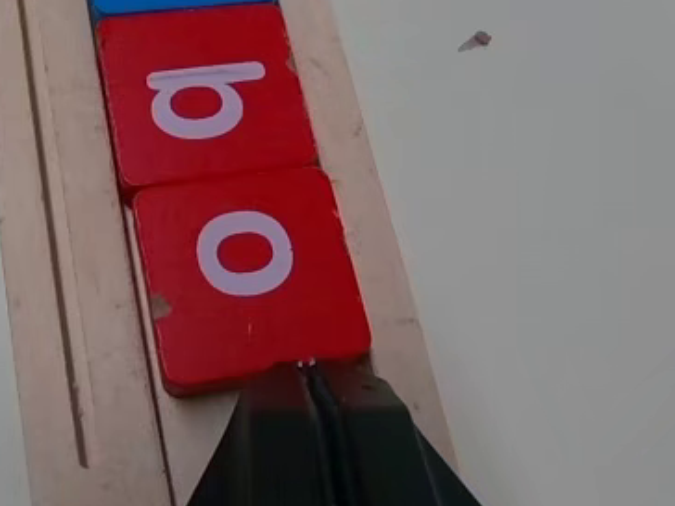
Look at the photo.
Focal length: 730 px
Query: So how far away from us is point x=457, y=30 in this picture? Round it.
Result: ~14 centimeters
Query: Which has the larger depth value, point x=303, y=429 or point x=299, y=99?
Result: Point x=299, y=99
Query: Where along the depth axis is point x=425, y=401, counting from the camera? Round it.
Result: ~11 centimeters
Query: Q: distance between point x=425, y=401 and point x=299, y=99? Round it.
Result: ~5 centimeters
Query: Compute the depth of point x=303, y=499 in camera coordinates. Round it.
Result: ~7 centimeters
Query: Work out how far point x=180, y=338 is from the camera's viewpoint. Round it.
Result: ~10 centimeters
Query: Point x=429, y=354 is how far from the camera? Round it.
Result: ~11 centimeters
